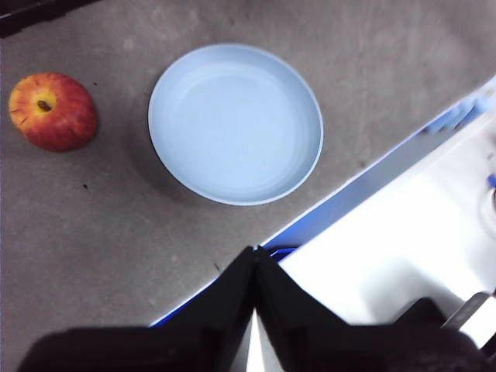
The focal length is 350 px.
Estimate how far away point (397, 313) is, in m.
0.429
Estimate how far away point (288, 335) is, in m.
0.069
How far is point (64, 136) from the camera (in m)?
0.328
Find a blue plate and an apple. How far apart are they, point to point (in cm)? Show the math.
Blue plate: pixel (236, 128), depth ~ 41.2 cm
Apple: pixel (50, 106), depth ~ 32.0 cm
Gap across the image ~ 16.3 cm
Depth gap = 41.2 - 32.0 = 9.2 cm
Distance = sqrt(gap across the image**2 + depth gap**2) = sqrt(16.3**2 + 9.2**2) = 18.7 cm
